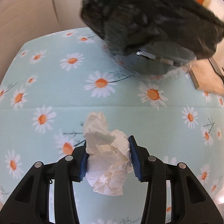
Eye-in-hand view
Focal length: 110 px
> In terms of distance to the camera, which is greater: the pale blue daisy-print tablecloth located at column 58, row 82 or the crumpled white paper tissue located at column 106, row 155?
the pale blue daisy-print tablecloth
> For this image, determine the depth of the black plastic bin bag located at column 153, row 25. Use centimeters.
~8.0 cm
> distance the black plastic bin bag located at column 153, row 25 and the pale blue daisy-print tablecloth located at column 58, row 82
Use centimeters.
~19.6 cm
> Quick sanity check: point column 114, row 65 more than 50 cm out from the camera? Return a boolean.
false
